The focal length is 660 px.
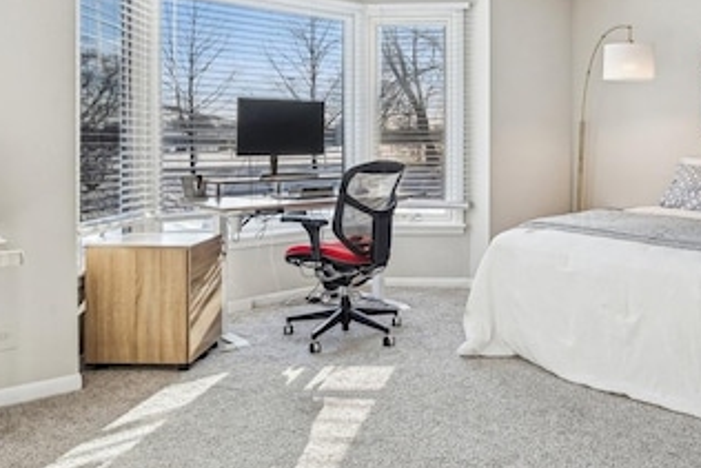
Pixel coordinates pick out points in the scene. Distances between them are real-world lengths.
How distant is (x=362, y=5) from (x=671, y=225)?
2980 millimetres

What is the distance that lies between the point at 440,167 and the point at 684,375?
292 cm

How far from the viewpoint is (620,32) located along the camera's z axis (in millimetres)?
5090

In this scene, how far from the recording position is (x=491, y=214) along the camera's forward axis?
5.04 meters

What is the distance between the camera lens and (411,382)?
10.7 feet

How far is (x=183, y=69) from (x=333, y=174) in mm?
1315

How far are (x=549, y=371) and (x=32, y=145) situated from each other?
8.70ft

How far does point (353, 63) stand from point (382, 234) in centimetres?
189

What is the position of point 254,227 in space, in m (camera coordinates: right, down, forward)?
(-0.65, -0.07, 4.94)

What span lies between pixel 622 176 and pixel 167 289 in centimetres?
362

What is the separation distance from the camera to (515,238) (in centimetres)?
350

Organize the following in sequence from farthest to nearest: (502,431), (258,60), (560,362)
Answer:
1. (258,60)
2. (560,362)
3. (502,431)

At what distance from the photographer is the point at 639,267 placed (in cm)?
285

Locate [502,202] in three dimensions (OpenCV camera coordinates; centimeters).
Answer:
(122, -25, 511)

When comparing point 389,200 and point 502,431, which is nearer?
point 502,431

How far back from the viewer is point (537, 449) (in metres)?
2.50

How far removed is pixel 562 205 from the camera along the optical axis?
18.3ft

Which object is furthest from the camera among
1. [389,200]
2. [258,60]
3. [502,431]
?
[258,60]

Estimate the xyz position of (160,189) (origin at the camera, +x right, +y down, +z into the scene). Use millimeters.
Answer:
(-1167, -304, 4478)

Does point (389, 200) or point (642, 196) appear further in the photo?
point (642, 196)

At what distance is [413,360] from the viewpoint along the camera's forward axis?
3583 millimetres

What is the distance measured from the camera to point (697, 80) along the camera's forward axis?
4570mm

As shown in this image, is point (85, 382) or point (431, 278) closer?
point (85, 382)
